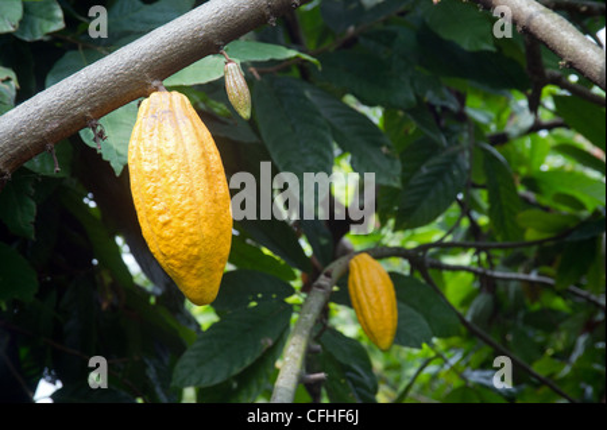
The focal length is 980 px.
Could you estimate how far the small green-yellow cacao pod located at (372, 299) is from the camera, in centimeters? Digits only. 134.9
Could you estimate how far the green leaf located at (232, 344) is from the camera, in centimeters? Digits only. 137.0
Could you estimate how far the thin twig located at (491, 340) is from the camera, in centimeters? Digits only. 165.5
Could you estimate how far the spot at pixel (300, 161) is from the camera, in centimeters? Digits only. 138.7
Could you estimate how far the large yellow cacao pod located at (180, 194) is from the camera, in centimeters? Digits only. 92.6
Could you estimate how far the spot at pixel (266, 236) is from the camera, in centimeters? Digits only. 146.2
